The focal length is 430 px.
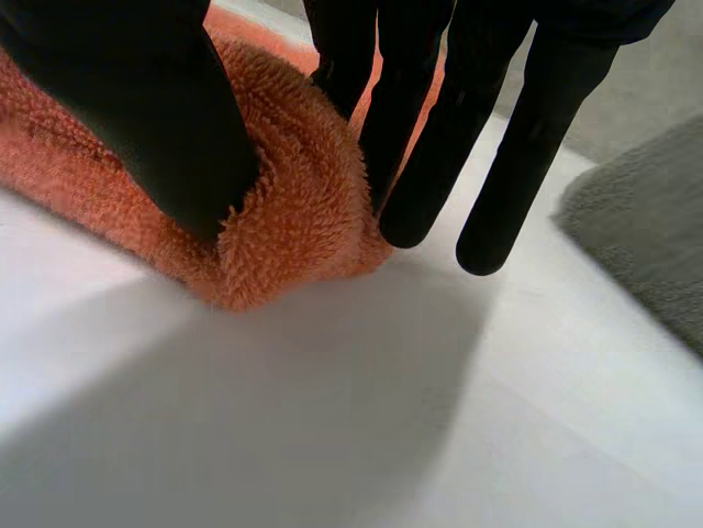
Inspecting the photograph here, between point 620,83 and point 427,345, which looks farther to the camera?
point 620,83

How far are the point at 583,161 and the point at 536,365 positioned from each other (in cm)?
41.4

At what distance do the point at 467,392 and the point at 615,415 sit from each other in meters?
0.098

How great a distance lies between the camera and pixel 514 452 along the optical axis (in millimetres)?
216

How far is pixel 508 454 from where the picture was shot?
215 mm

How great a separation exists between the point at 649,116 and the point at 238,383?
0.582 metres

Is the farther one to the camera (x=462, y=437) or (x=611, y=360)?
(x=611, y=360)

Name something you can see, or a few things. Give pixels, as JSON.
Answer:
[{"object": "towel", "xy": [298, 210]}]

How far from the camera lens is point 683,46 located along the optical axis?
1.605 feet

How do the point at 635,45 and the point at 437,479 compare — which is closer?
the point at 437,479

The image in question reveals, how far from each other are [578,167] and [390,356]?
399 mm

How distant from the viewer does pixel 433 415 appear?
0.709ft

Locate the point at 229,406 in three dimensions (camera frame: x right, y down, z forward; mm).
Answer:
(-52, 64, 188)

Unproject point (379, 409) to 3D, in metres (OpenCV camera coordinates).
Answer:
(0.015, 0.072, 0.209)

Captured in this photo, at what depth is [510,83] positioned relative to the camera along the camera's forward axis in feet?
1.909

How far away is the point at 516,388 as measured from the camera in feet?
0.799

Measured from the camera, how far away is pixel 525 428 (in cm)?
22.8

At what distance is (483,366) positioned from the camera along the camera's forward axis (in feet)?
0.809
